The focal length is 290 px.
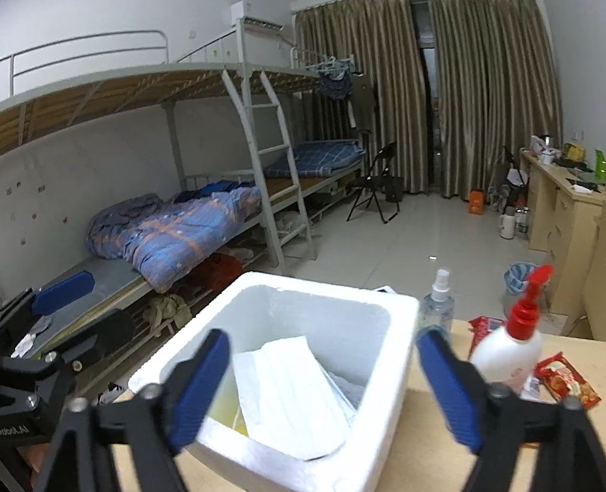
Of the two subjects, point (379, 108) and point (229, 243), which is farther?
point (379, 108)

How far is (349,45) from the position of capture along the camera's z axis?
114.35 inches

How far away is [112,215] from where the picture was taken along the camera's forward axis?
1.670 metres

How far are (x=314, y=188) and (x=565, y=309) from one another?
7.191 feet

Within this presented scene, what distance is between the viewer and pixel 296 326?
27.4 centimetres

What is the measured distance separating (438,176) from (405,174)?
46.6 centimetres

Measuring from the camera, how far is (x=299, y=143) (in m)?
3.679

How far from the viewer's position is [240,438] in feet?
0.416

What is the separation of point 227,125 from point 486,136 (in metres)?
2.831

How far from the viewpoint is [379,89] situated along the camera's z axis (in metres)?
2.988

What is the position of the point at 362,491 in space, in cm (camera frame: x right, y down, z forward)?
(2.5, 11.4, 9.4)

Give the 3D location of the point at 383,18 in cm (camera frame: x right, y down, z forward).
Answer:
(90.0, -276.6, 252.3)

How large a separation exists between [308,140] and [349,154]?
93.4cm

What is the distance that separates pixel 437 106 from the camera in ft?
9.422

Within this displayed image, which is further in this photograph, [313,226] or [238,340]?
[313,226]

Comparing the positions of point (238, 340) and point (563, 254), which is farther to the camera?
point (563, 254)

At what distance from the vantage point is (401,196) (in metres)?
3.135

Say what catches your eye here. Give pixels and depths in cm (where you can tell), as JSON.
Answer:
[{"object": "white foam box", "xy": [370, 464], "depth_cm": 10.5}, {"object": "white pump bottle", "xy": [512, 348], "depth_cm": 16.9}, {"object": "clear spray bottle", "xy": [438, 303]}]
